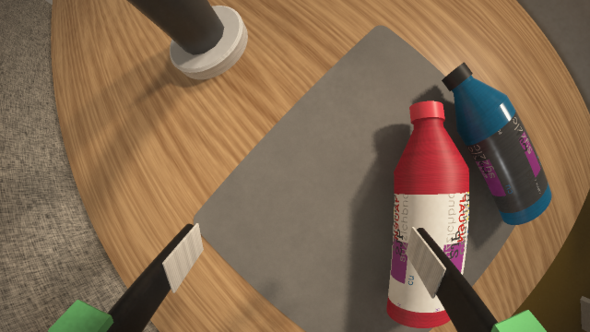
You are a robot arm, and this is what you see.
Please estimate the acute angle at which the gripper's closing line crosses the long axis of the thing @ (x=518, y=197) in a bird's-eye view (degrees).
55
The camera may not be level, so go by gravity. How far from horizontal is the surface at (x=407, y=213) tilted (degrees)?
62
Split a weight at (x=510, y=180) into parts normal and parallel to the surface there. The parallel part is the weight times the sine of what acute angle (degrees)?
52
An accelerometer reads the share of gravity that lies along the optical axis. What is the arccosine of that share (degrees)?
7
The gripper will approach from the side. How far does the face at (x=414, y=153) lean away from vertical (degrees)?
28
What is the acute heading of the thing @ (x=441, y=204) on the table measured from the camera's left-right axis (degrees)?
90
